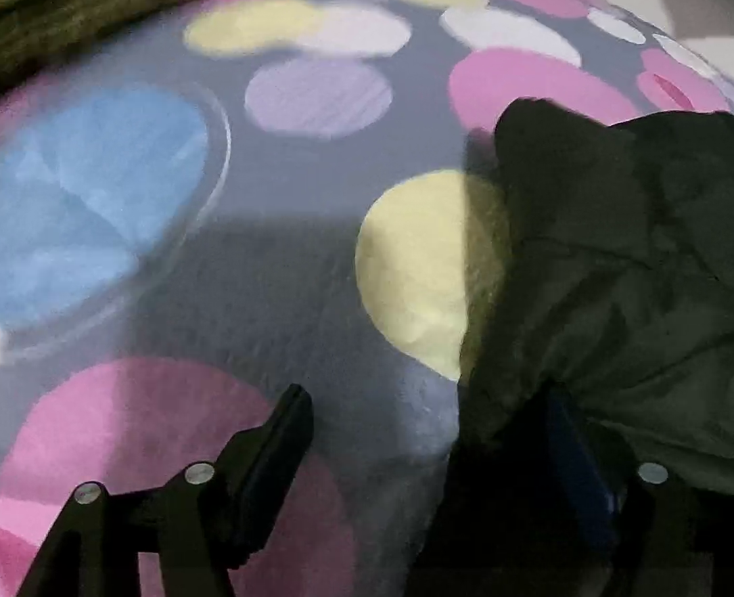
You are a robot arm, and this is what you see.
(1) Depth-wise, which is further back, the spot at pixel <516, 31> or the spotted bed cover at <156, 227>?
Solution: the spot at pixel <516, 31>
